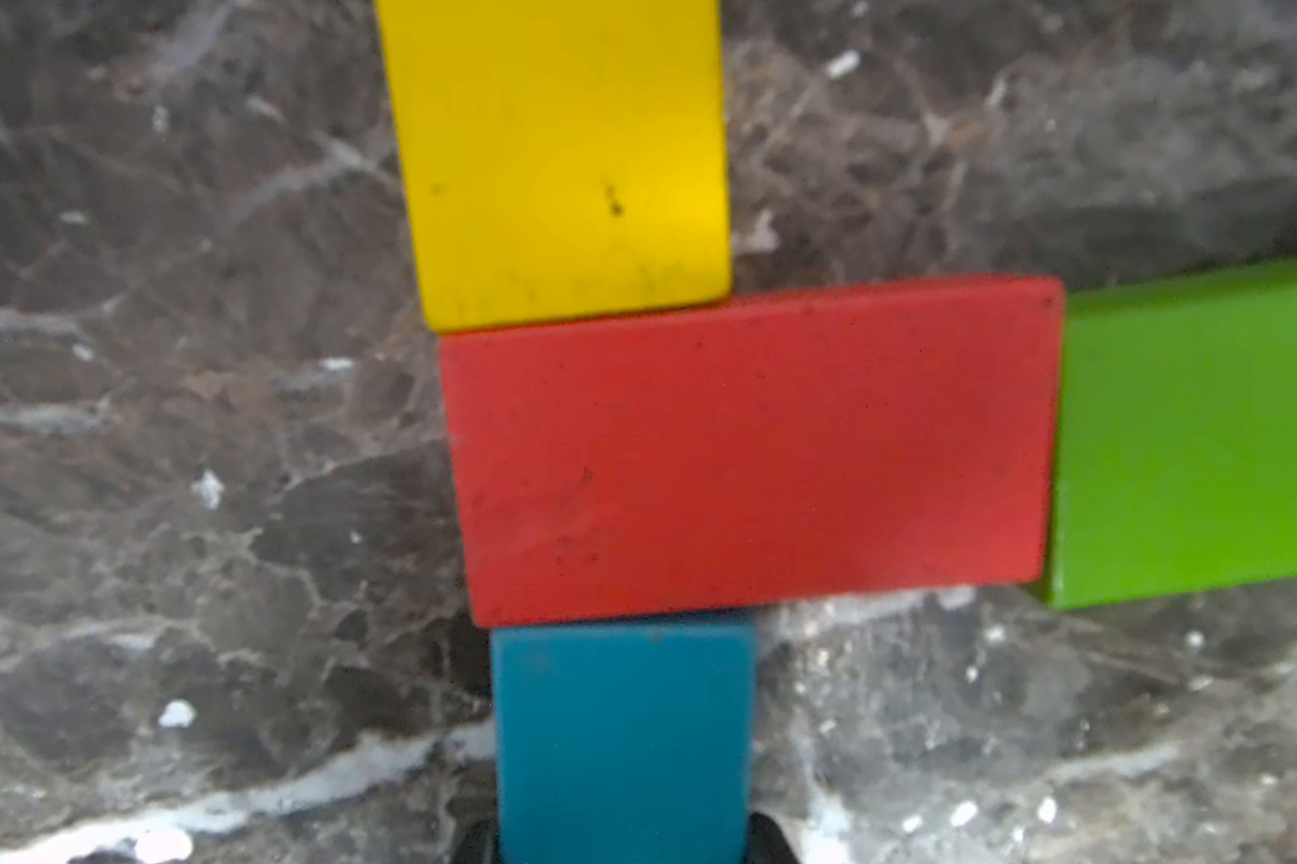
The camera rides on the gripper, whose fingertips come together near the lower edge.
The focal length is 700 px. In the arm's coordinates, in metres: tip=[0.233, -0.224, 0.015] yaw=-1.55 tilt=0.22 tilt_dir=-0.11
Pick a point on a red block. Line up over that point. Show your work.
Red block: pixel (750, 450)
Where the gripper would land: (610, 847)
Gap right in the picture ≈ 0.014 m
Gap up in the picture ≈ 0.056 m
Picture right, in the arm's axes = (cos(yaw), sin(yaw)) = (cos(-1.55), sin(-1.55)) = (0.021, -1.000)
Picture up, in the arm's axes = (-sin(yaw), cos(yaw)) = (1.000, 0.021)
Move = gap right × picture right + gap up × picture up = 0.014 × (0.021, -1.000) + 0.056 × (1.000, 0.021) = (0.056, -0.013) m
Goal = tip + move = (0.233, -0.224) + (0.056, -0.013) = (0.289, -0.237) m
Length of the move = √(0.056² + (-0.013)²) = 0.057 m
Already lined up (within 0.02 m)? 0.057 ≥ 0.02, so no
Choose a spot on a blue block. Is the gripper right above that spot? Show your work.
Blue block: pixel (623, 743)
Where the gripper would land: (610, 847)
Gap right in the picture ≈ 0.002 m
Gap up in the picture ≈ 0.025 m
Picture right, in the arm's axes = (cos(yaw), sin(yaw)) = (cos(-1.55), sin(-1.55)) = (0.021, -1.000)
Picture up, in the arm's axes = (-sin(yaw), cos(yaw)) = (1.000, 0.021)
Move = gap right × picture right + gap up × picture up = 0.002 × (0.021, -1.000) + 0.025 × (1.000, 0.021) = (0.025, -0.001) m
Goal = tip + move = (0.233, -0.224) + (0.025, -0.001) = (0.258, -0.225) m
Length of the move = √(0.025² + (-0.001)²) = 0.025 m
Lined up (within 0.02 m)? 0.025 ≥ 0.02, so no
